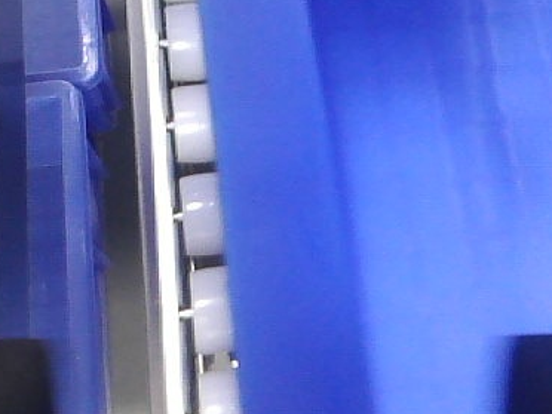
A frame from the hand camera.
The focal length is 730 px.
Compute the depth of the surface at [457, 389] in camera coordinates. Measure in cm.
25.3 cm.
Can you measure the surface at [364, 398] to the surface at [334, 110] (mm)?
Estimated: 166 mm.
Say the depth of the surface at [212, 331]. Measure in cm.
That's 30.8 cm.
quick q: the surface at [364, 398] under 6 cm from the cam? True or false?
False.
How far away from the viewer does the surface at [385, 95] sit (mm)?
Looks like 275 mm.
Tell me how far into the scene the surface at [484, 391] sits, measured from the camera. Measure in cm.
I'd estimate 25.3 cm.
